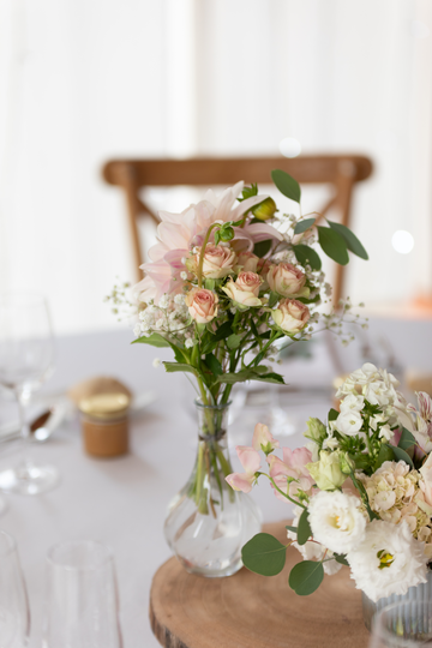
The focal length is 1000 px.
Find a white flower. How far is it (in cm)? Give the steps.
Location: (388, 561)
Edge pixels: (363, 589), (411, 533)
Size in the image = √((411 - 363)² + (589 - 533)²) = 74 px
Actual size ≈ 4.8 cm
Distance from the camera = focal length · actual size / size in the image = 1000 · 4.8 / 74 = 64.9 cm
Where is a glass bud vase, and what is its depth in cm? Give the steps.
Location: (211, 505)
Edge pixels: (209, 576), (213, 406)
Size in the image = √((213 - 209)² + (576 - 406)²) = 170 px
Actual size ≈ 13.7 cm
Distance from the camera = focal length · actual size / size in the image = 1000 · 13.7 / 170 = 80.6 cm
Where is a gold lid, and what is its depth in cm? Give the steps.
Location: (105, 406)
Edge pixels: (78, 407), (130, 402)
Size in the image = √((130 - 78)² + (407 - 402)²) = 52 px
Actual size ≈ 5.5 cm
Distance from the camera = focal length · actual size / size in the image = 1000 · 5.5 / 52 = 105.8 cm
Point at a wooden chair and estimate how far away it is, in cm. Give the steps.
Location: (228, 177)
Edge pixels: (108, 181), (370, 174)
Size in the image = √((370 - 108)² + (181 - 174)²) = 262 px
Actual size ≈ 47.0 cm
Distance from the camera = focal length · actual size / size in the image = 1000 · 47.0 / 262 = 179.4 cm
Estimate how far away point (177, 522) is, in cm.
80.5
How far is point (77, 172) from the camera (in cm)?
254.5
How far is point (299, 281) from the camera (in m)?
0.716
